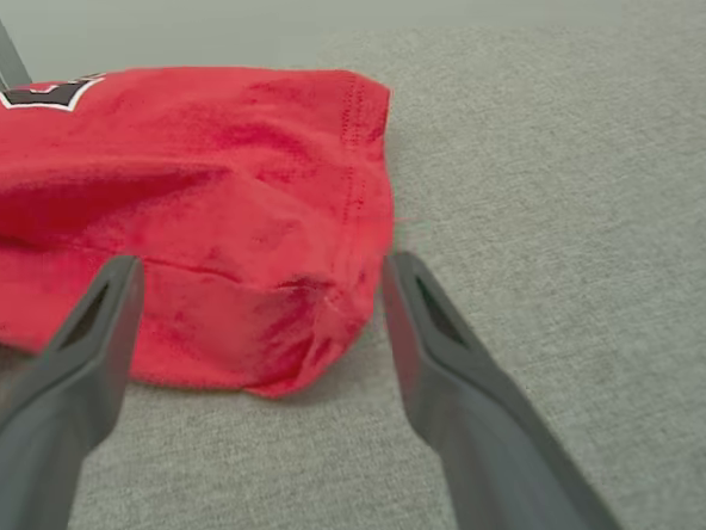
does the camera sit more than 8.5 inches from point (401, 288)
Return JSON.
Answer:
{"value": false}
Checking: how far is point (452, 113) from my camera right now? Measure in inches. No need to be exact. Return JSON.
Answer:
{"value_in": 11}
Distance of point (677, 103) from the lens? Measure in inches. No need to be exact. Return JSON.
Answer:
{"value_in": 11}
